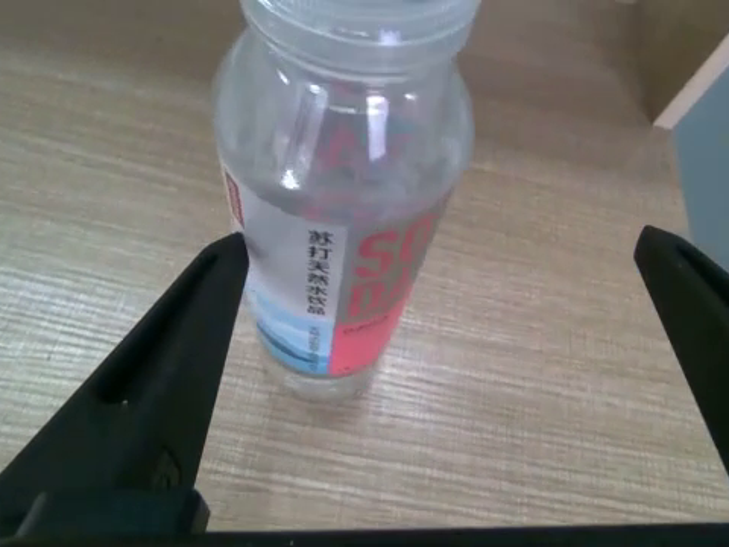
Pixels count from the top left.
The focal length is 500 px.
Operator: What distance separates the point at (486, 140) from the camera? Give it in inches.
Robot: 12.1
Operator: The point at (90, 85) — depth? Give it in inches.
Robot: 11.5
Operator: What's the camera-distance offset of the point at (342, 265) beyond the point at (696, 306)? Give it in inches.
Robot: 1.0
Operator: what depth is the point at (58, 47) at
Give it in inches.
Robot: 11.9
Operator: What's the depth of the point at (366, 491) in this frame? Give it in inches.
Robot: 8.3
Operator: Tell me how far it is between the point at (342, 265) and the point at (366, 491). Give it in inches.
Robot: 5.3
Operator: Find the distance between the point at (59, 474) and the camera. Give it in inches.
Robot: 2.6
